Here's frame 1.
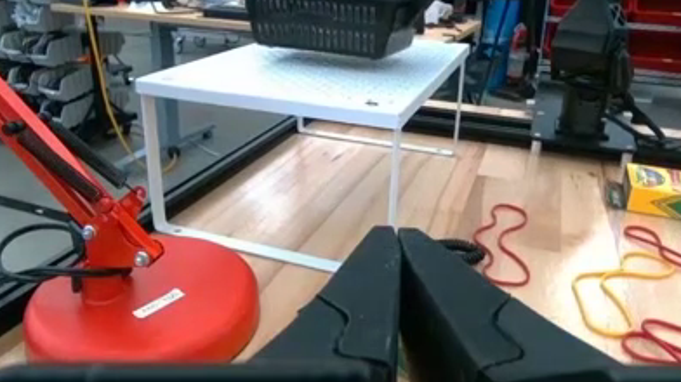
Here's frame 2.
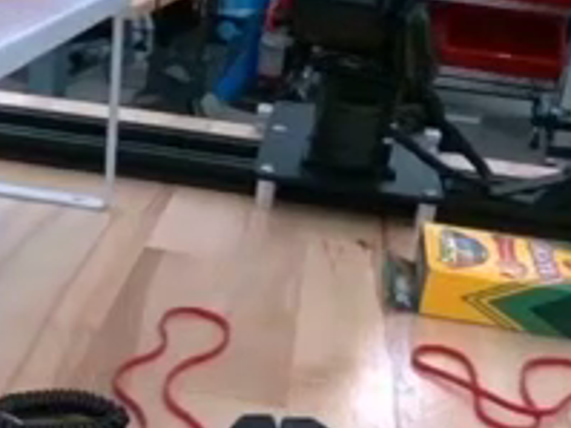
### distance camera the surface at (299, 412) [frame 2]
389 mm

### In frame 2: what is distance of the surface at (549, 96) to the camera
3846 mm

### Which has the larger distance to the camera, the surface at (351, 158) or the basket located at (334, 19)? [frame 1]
the surface at (351, 158)

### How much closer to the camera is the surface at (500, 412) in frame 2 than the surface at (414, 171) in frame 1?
234 mm

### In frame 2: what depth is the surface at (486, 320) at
497 mm

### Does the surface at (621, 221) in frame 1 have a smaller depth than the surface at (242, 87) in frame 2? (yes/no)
yes

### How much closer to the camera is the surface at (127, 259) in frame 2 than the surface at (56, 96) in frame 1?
2128 mm

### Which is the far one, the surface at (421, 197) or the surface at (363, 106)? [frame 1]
the surface at (421, 197)

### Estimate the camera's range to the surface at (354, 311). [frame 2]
490 mm

